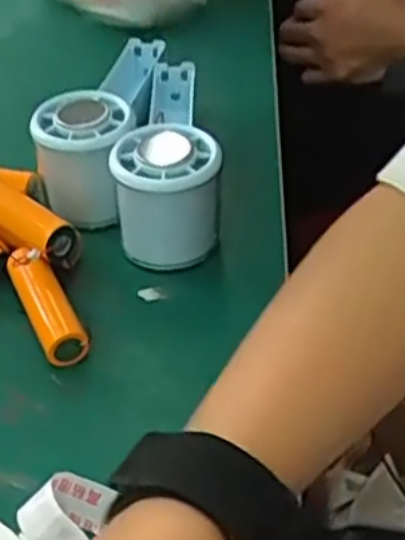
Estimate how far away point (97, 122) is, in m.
0.465
